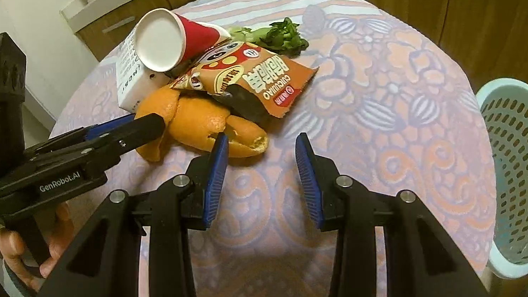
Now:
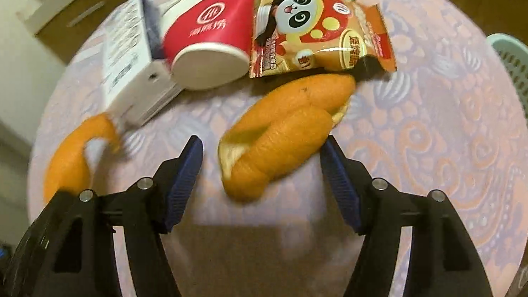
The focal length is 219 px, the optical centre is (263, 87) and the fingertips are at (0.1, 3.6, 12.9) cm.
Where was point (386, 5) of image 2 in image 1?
[338, 46]
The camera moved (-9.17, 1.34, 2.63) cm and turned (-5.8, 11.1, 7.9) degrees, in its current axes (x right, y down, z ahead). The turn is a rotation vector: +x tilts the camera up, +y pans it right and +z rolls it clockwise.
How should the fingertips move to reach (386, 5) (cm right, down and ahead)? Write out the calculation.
In image 1: (338, 46)
Lens distortion: too large to triangulate
Estimated depth ≈ 17.3 cm
Right of the camera ≈ 11.7 cm
Down from the camera ≈ -7.8 cm
From the fingertips = (right, down, depth) - fingertips = (11.7, -7.8, 17.3) - (0.1, 3.6, 12.9) = (11.6, -11.4, 4.4) cm
If I closed now, would that point be between the fingertips? no
